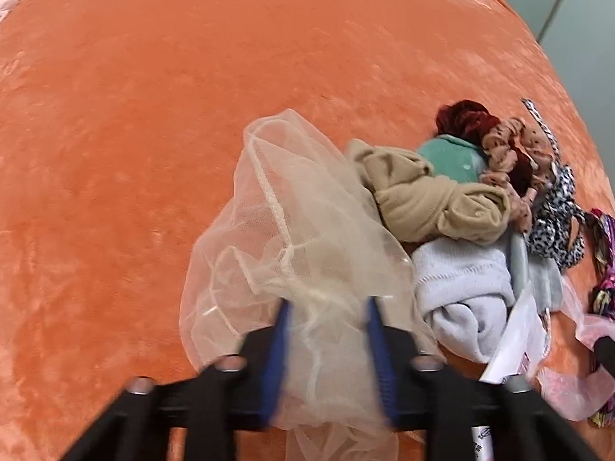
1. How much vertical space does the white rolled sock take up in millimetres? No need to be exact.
Its top is 39 mm up.
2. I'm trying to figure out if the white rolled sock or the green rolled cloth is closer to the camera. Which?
Going with the white rolled sock.
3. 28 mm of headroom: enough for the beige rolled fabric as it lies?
No
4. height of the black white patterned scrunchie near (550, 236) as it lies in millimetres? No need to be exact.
It stands 54 mm high.
